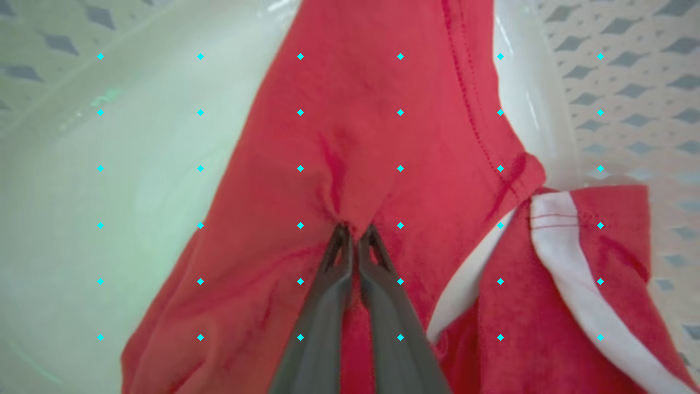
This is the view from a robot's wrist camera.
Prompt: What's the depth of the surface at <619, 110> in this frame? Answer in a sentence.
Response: Looking through the camera, the surface at <619, 110> is about 103 mm away.

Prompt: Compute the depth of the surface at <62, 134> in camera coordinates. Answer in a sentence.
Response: Seen from the camera, the surface at <62, 134> lies at a depth of 87 mm.

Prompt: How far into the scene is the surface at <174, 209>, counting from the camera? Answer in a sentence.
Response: The camera sees the surface at <174, 209> at a depth of 105 mm.

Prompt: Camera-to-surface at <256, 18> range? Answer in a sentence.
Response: From the lens, the surface at <256, 18> is about 97 mm away.

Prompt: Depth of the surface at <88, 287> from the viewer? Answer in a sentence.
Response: Along the camera's viewing axis, the surface at <88, 287> is 103 mm out.

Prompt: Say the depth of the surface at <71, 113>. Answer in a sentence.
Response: Seen from the camera, the surface at <71, 113> lies at a depth of 85 mm.

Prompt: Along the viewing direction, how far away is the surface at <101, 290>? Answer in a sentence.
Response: Measured from the camera, the surface at <101, 290> is 104 mm away.

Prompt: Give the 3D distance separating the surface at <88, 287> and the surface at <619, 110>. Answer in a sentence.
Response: The real-world distance between the surface at <88, 287> and the surface at <619, 110> is approximately 225 mm.

